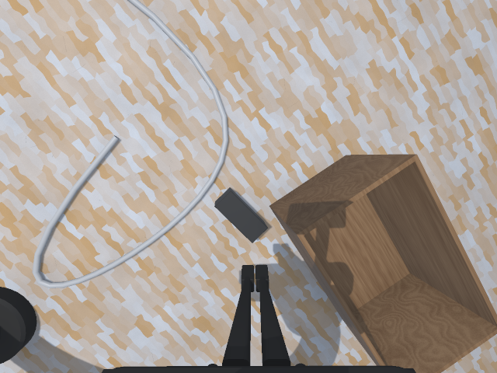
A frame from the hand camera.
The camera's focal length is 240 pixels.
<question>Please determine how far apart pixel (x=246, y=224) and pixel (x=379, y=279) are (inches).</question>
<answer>8 inches</answer>
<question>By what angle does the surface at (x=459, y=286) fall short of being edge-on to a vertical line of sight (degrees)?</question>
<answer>0°</answer>
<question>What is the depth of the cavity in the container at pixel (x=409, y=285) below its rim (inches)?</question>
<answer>4 inches</answer>
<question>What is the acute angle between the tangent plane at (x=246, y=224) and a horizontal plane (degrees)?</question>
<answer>0°</answer>
